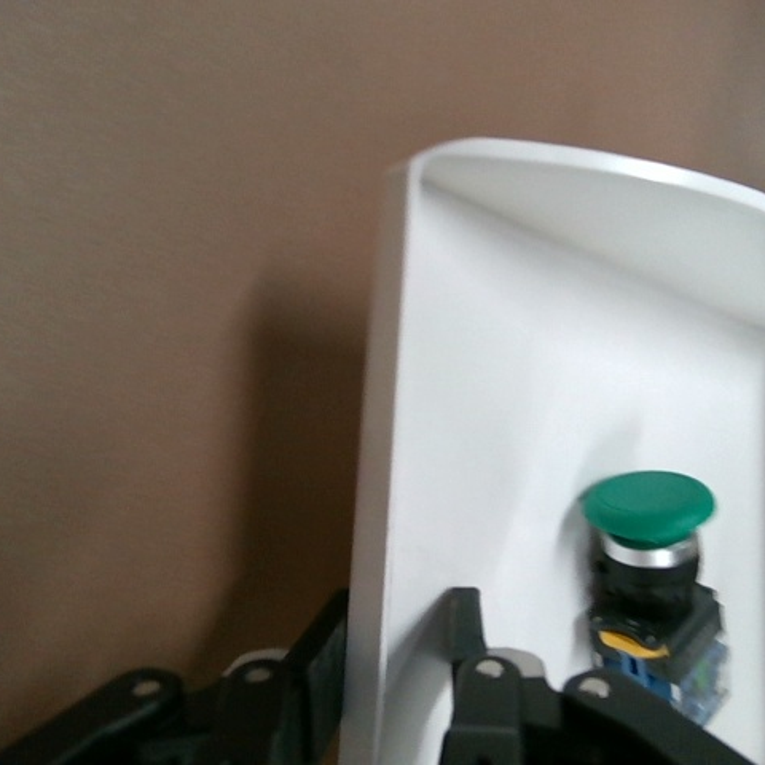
Measured from the fingertips, the round green cap is 8 centimetres away.
